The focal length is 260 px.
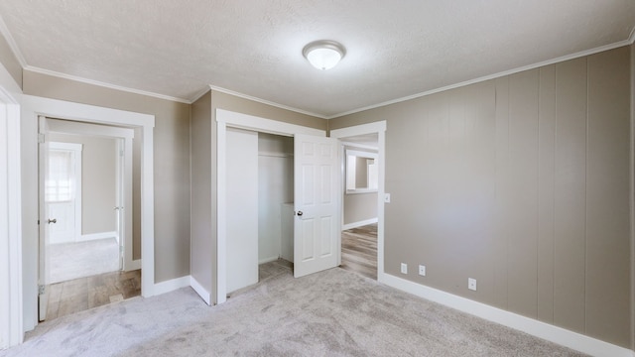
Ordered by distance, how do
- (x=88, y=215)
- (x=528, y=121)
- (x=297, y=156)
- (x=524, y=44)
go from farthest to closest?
(x=88, y=215) > (x=297, y=156) > (x=528, y=121) > (x=524, y=44)

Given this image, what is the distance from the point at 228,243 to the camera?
10.0 ft

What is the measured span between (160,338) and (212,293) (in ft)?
2.06

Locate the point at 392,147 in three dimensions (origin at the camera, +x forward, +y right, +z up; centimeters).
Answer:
(328, 96, 40)

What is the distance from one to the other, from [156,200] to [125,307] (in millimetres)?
1157

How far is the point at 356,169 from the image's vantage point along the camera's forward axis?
7242 millimetres

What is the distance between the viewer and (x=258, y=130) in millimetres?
3215

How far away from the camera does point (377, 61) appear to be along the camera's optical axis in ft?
7.21

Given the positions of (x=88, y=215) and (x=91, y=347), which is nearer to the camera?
(x=91, y=347)

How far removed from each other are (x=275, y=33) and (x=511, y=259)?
2810 millimetres

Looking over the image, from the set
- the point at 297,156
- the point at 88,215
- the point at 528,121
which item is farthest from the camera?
the point at 88,215

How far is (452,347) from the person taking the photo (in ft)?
6.89

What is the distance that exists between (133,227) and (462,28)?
4.70m

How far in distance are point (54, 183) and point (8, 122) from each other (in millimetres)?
4487

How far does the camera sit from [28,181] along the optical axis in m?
2.26

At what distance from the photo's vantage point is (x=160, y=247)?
122 inches

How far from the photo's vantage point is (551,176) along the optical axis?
220 centimetres

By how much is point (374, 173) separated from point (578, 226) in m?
5.81

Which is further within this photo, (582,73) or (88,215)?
(88,215)

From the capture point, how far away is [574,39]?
183 centimetres

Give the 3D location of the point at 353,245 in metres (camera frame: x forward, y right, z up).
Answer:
(5.33, 0.75, -1.39)

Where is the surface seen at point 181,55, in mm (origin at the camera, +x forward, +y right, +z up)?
(2064, -1099, 995)

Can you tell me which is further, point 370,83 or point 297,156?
point 297,156
